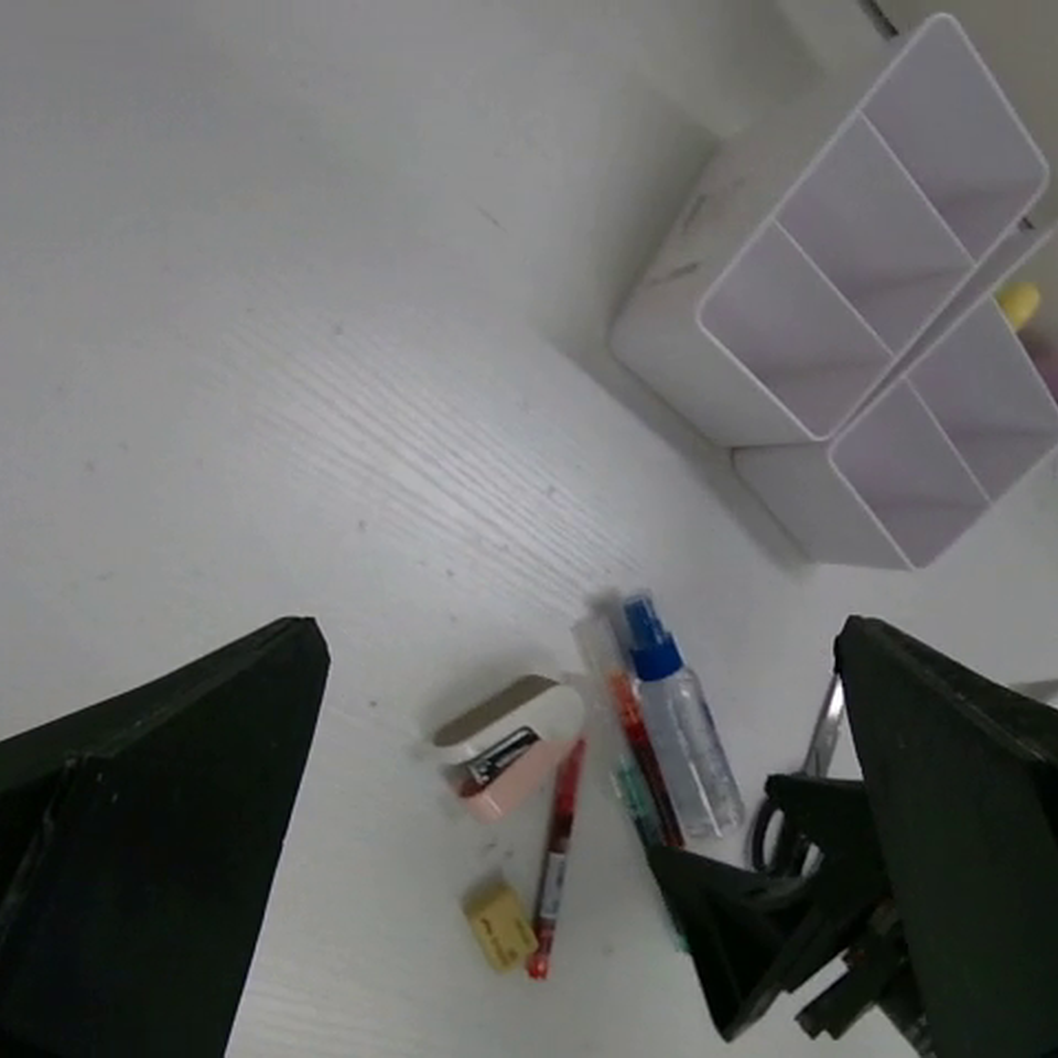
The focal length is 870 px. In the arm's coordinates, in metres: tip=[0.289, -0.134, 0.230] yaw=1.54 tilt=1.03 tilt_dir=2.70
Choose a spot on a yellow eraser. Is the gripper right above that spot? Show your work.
Yellow eraser: at (499, 920)
Spot straight below the gripper: (282, 591)
Error right in the picture ≈ 0.090 m
Error up in the picture ≈ -0.146 m
Picture right, in the arm's axes = (cos(yaw), sin(yaw)) = (cos(1.54), sin(1.54)) = (0.031, 1.000)
Picture up, in the arm's axes = (-sin(yaw), cos(yaw)) = (-1.000, 0.031)
Move = error right × picture right + error up × picture up = 0.090 × (0.031, 1.000) + (-0.146) × (-1.000, 0.031) = (0.149, 0.085) m
Target = tip + move = (0.289, -0.134) + (0.149, 0.085) = (0.438, -0.049) m
Distance to move = √(0.149² + 0.085²) = 0.172 m
Lined up (within 0.02 m)? 0.172 ≥ 0.02, so no
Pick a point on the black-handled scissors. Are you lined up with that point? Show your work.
Black-handled scissors: at (781, 854)
Spot straight below the gripper: (282, 591)
Error right in the picture ≈ 0.267 m
Error up in the picture ≈ -0.154 m
Picture right, in the arm's axes = (cos(yaw), sin(yaw)) = (cos(1.54), sin(1.54)) = (0.031, 1.000)
Picture up, in the arm's axes = (-sin(yaw), cos(yaw)) = (-1.000, 0.031)
Move = error right × picture right + error up × picture up = 0.267 × (0.031, 1.000) + (-0.154) × (-1.000, 0.031) = (0.162, 0.262) m
Target = tip + move = (0.289, -0.134) + (0.162, 0.262) = (0.451, 0.128) m
Distance to move = √(0.162² + 0.262²) = 0.308 m
Lined up (within 0.02 m)? 0.308 ≥ 0.02, so no
